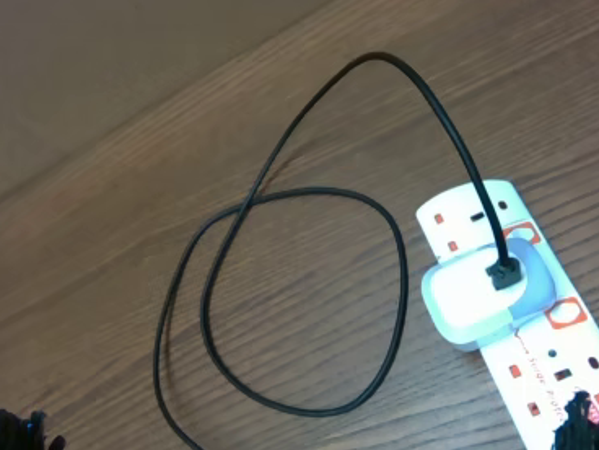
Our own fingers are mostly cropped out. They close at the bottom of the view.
Should the TCP slide left or right to align with the white adapter @ (476, 291)?
Right.

Do you know how far the fingertips are from the red switches @ (565, 312)? Report lengths in centimeters.
25.9 cm.

How far forward until the jaws are level with the white adapter @ (476, 291)? Report lengths in centimeters.
18.6 cm.

